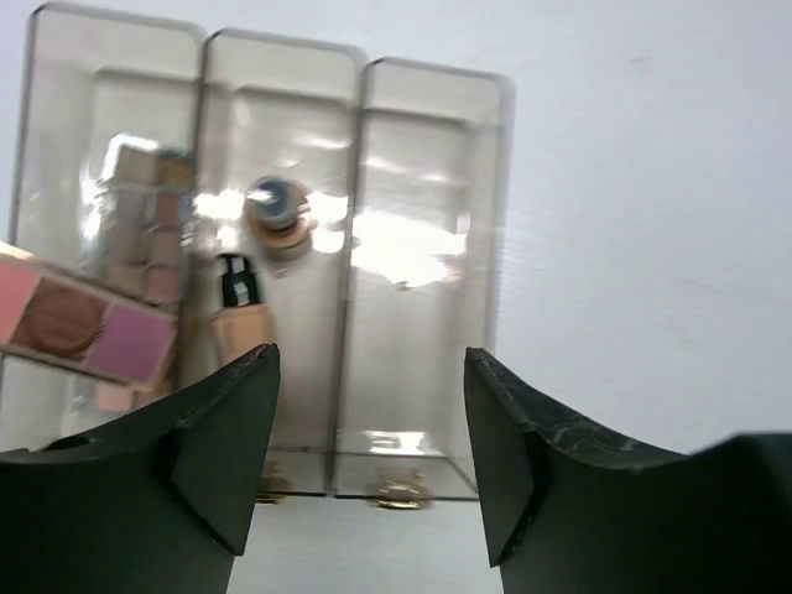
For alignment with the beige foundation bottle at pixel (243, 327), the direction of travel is left.
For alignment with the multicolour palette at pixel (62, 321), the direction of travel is left.
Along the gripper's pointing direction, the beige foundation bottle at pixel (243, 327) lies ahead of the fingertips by 0.075 m.
